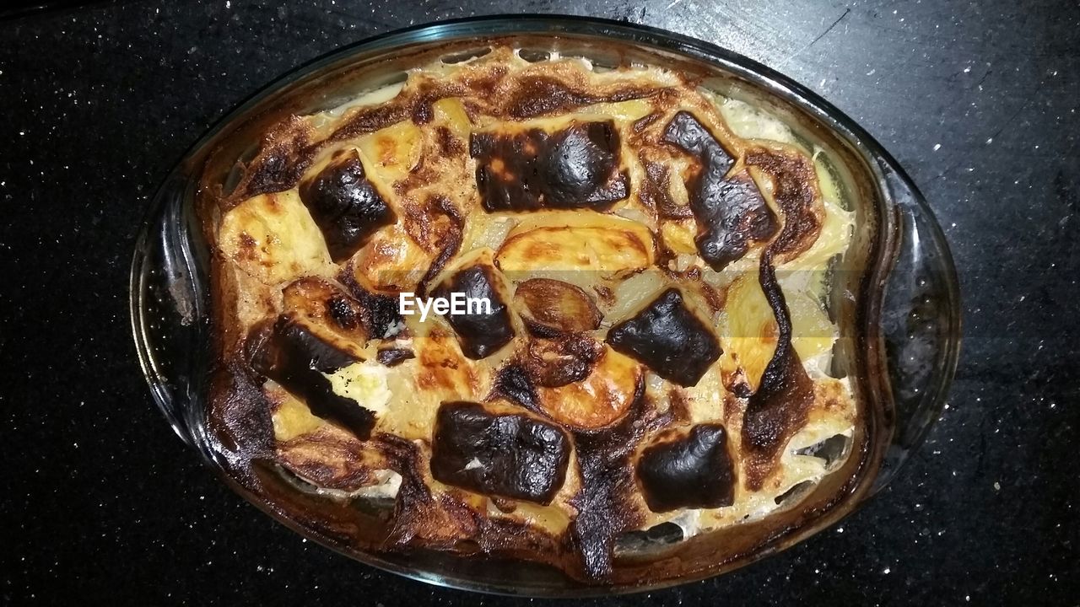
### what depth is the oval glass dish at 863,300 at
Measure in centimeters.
40.0 cm

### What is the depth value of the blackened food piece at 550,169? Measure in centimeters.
36.5 cm

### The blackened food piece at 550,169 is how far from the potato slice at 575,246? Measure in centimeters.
3.6 cm

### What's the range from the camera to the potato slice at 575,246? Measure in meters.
0.381 m

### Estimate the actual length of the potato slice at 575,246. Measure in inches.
2.5 in

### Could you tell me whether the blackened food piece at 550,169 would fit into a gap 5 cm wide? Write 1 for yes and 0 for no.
1

